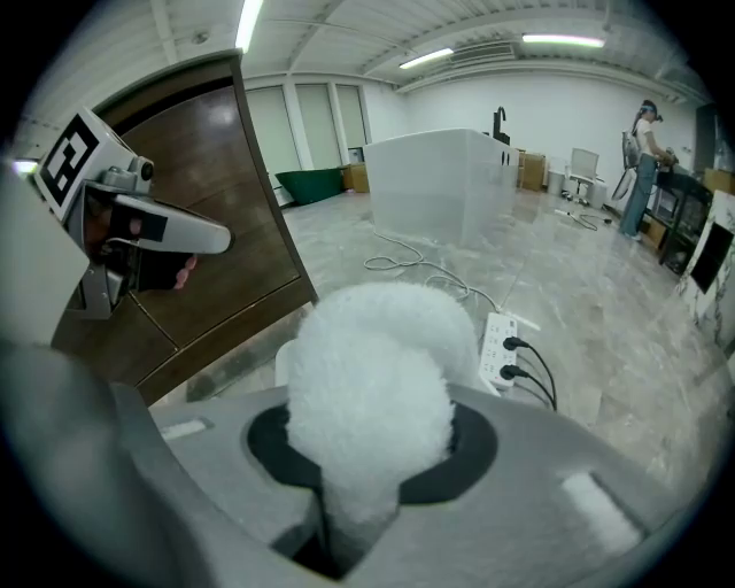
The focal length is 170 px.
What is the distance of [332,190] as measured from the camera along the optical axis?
318.7 centimetres

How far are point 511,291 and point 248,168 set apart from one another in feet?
2.808

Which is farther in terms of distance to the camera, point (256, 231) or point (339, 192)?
point (339, 192)

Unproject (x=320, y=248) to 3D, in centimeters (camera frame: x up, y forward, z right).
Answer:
(26.4, 112.1, -34.0)

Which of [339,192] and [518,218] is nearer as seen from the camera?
[518,218]

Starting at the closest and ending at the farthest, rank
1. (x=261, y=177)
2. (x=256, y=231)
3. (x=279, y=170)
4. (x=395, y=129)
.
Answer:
1. (x=261, y=177)
2. (x=256, y=231)
3. (x=279, y=170)
4. (x=395, y=129)

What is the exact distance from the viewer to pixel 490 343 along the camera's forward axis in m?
0.386

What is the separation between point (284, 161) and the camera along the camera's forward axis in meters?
2.883

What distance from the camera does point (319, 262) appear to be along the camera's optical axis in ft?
3.131

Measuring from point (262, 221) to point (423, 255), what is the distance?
2.334 feet

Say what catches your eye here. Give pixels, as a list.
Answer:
- towel (370, 385)

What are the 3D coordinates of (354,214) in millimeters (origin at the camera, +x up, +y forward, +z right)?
(773, 1733, -186)

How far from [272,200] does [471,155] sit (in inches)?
31.56

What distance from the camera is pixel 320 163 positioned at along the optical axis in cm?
336.6

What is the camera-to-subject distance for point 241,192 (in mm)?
275

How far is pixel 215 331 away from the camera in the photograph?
1.097 feet

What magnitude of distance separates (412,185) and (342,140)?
383.3 cm

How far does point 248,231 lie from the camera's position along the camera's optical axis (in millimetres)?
315
